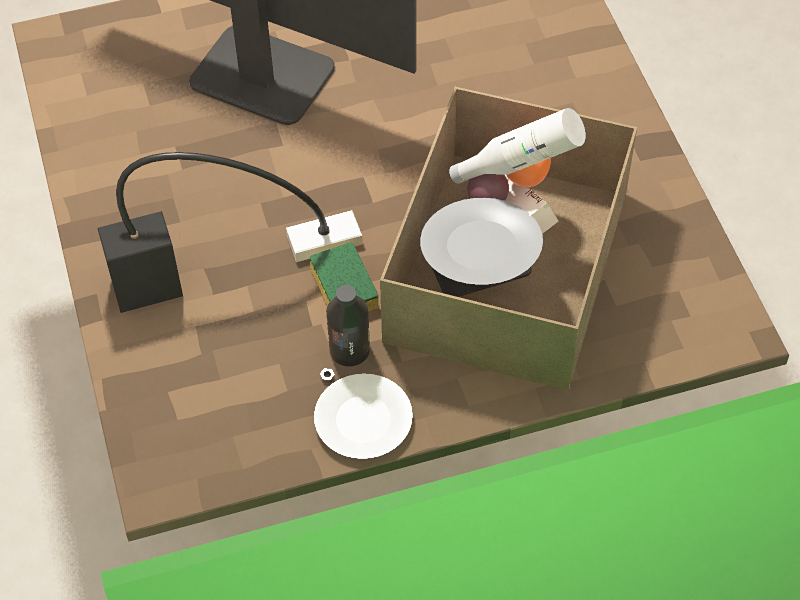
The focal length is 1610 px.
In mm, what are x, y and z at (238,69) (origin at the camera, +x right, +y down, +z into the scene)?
(-285, -406, 2830)

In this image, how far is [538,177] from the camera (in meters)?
2.524

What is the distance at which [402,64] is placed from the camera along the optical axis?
103.40 inches

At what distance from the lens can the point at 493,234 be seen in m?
2.477

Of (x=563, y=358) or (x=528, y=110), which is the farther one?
(x=528, y=110)

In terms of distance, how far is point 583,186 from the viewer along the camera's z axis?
268.2 centimetres

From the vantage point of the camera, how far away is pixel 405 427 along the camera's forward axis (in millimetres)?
2409

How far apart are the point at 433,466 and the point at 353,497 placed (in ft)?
0.587

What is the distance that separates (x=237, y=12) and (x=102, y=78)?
31.2cm

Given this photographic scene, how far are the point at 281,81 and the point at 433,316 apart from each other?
63.1 centimetres

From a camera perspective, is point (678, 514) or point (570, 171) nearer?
point (678, 514)

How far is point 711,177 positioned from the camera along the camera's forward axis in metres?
3.744

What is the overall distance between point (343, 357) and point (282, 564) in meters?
0.717

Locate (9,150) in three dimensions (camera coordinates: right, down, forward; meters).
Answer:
(-0.927, -0.355, 3.811)

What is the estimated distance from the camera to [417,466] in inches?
130.59

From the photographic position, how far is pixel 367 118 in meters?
2.776

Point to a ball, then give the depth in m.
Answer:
(488, 186), 2.520 m

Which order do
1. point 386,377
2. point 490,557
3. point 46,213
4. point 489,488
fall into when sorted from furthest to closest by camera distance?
point 46,213, point 386,377, point 490,557, point 489,488
